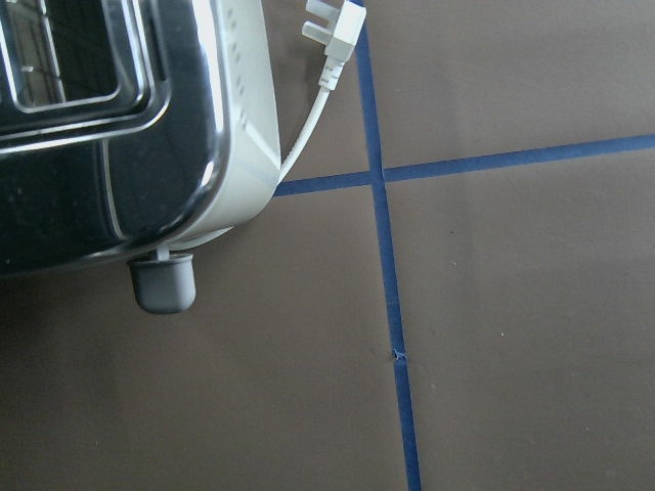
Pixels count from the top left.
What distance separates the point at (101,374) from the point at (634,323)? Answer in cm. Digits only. 39.8
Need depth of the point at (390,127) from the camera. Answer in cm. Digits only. 33.7
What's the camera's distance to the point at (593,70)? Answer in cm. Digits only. 33.1
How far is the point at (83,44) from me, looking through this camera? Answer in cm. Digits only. 15.6
